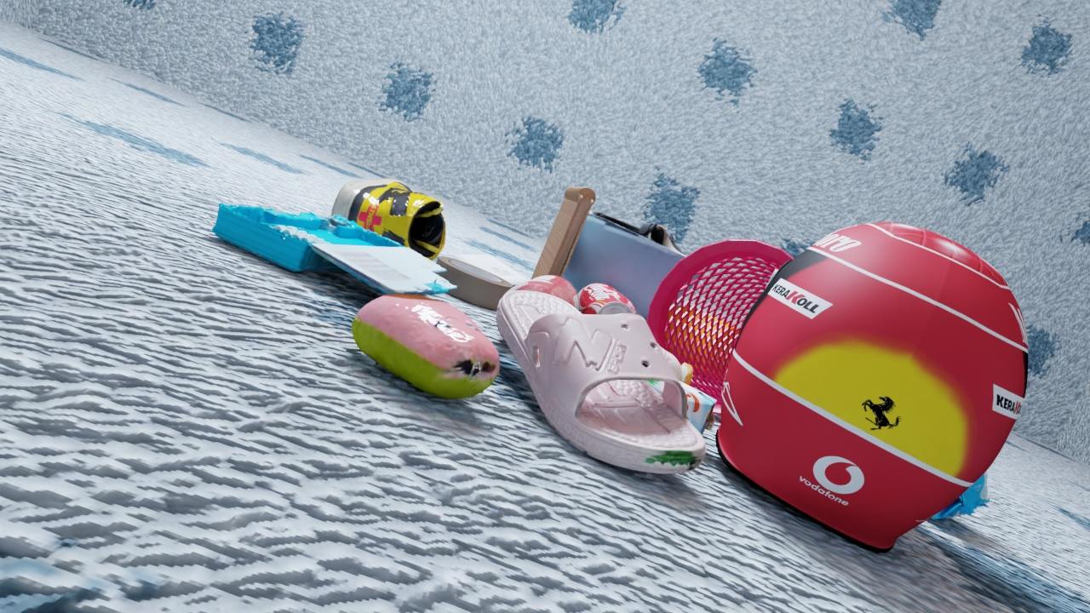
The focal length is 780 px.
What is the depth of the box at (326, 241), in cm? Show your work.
Edge pixels: (212, 228), (456, 287)
Actual size across the view: about 24.4 cm
Size in the image = sqrt((456 - 212)^2 + (287 - 228)^2) = 251 px
Distance from the camera = focal length * actual size / size in the image = 780 * 24.4 / 251 = 75.8 cm
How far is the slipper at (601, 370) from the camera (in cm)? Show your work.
Edge pixels: (502, 297), (699, 462)
Actual size across the view: about 18.8 cm
Size in the image = sqrt((699 - 502)^2 + (462 - 297)^2) = 257 px
Distance from the camera = focal length * actual size / size in the image = 780 * 18.8 / 257 = 57.1 cm
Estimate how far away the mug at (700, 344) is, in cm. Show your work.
Edge pixels: (721, 307), (721, 379)
Actual size across the view: about 10.1 cm
Size in the image = 379 - 307 = 72 px
Distance from the camera = focal length * actual size / size in the image = 780 * 10.1 / 72 = 109.4 cm
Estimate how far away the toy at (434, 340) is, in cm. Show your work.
Edge pixels: (362, 306), (493, 382)
Actual size across the view: about 9.7 cm
Size in the image = sqrt((493 - 362)^2 + (382 - 306)^2) = 151 px
Distance from the camera = focal length * actual size / size in the image = 780 * 9.7 / 151 = 50.1 cm
